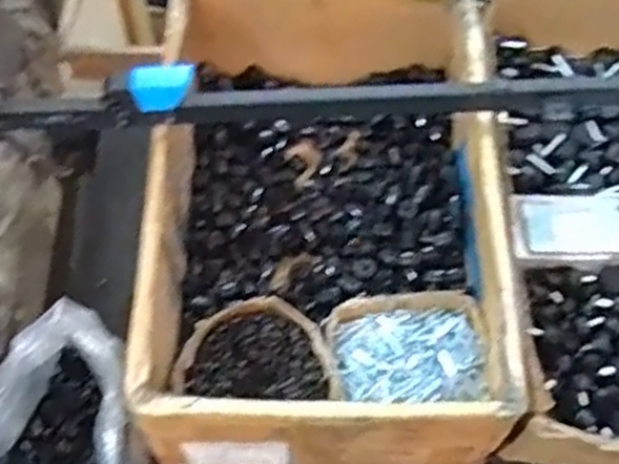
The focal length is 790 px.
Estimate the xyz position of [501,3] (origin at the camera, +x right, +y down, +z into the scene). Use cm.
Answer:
(23.4, -27.5, 98.8)

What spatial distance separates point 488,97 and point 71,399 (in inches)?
20.41

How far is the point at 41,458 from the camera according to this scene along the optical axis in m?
0.78

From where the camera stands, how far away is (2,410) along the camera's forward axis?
694mm

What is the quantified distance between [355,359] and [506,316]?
0.17 metres

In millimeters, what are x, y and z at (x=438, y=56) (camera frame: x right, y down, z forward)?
(164, -220, 1024)

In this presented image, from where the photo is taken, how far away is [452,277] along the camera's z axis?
0.89 meters

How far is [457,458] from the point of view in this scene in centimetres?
75.1

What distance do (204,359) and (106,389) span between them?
119 mm

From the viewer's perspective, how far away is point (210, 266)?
92.1cm

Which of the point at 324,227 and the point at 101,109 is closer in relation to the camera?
the point at 101,109

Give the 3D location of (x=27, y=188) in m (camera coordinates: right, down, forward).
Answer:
(-0.292, -0.043, 0.826)

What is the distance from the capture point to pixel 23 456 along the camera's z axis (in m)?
0.77

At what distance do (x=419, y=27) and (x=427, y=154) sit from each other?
0.16 meters

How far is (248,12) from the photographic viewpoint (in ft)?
3.21

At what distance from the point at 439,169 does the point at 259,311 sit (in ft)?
0.94

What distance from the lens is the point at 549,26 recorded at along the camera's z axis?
1.03 m

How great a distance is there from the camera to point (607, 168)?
988mm

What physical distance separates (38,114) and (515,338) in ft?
1.67
